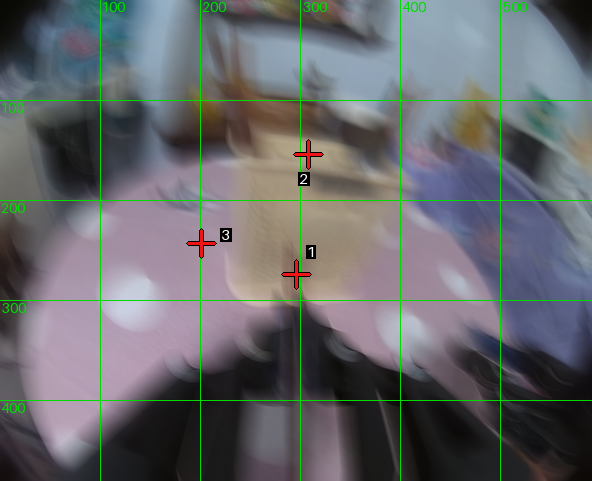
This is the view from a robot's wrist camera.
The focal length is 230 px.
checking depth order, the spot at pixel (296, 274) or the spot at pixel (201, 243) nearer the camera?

The spot at pixel (296, 274).

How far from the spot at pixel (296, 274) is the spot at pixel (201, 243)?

Approx. 7.6 in.

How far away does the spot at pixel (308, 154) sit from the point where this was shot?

Approx. 7.9 in.

